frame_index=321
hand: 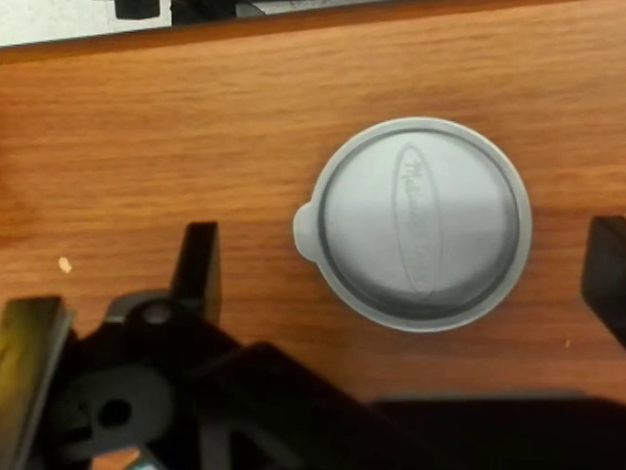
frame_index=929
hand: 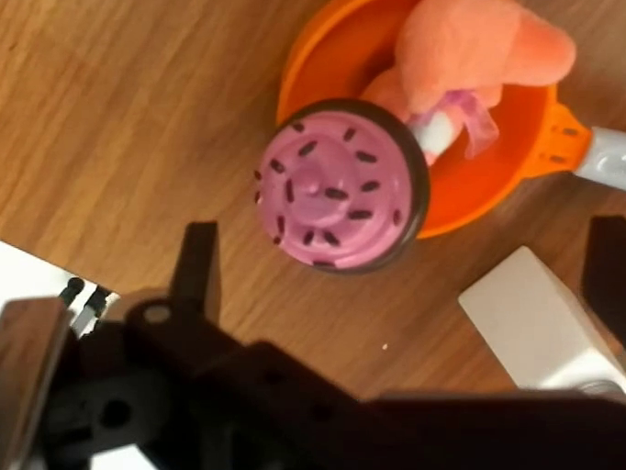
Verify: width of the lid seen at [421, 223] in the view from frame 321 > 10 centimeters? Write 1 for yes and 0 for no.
0
